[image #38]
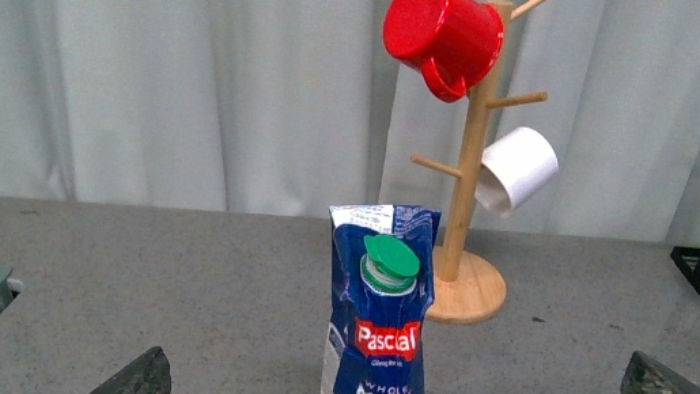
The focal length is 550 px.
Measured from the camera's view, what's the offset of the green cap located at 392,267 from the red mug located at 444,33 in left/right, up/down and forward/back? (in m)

0.05 to the left, then 0.17 down, then 0.10 back

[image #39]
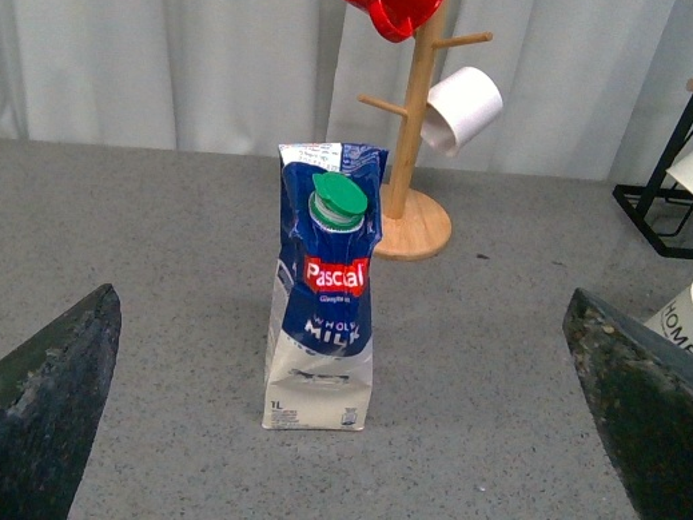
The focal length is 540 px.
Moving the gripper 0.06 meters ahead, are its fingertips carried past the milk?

nope

